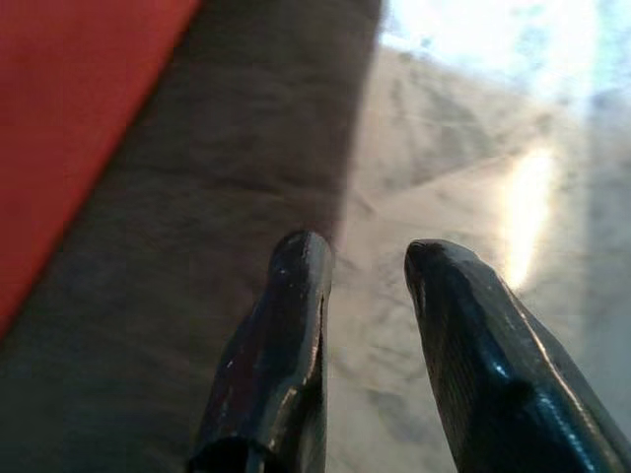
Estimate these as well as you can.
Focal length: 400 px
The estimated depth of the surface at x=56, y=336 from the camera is 161 mm.
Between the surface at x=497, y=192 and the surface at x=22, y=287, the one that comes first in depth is the surface at x=22, y=287.
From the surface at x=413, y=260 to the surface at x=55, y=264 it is 155 mm.
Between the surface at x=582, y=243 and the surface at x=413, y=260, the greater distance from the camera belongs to the surface at x=582, y=243.
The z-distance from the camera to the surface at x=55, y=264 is 170 mm.
